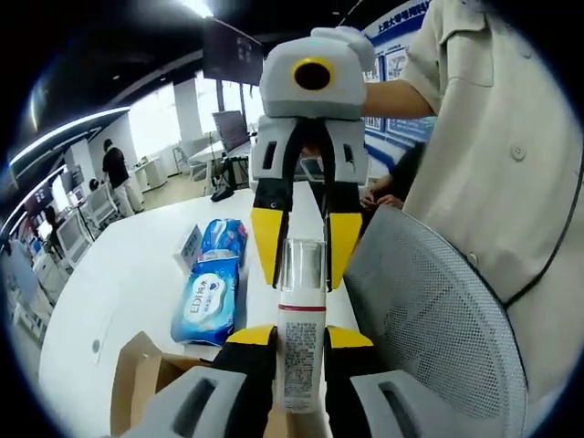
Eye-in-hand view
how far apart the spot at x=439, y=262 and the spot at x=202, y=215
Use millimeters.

679 mm

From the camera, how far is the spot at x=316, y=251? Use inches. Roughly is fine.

5 in

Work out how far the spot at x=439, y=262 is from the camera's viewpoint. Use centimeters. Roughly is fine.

21 cm

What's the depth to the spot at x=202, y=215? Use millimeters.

612 mm

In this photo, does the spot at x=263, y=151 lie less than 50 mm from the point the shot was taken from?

No

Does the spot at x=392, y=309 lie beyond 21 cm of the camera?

Yes

